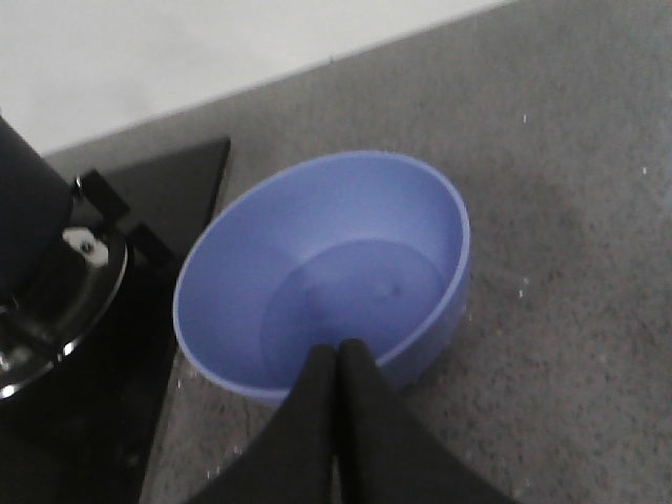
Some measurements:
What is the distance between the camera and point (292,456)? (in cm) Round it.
I'd estimate 7 centimetres.
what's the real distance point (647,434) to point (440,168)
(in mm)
Best guess: 207 millimetres.
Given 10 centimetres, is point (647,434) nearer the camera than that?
No
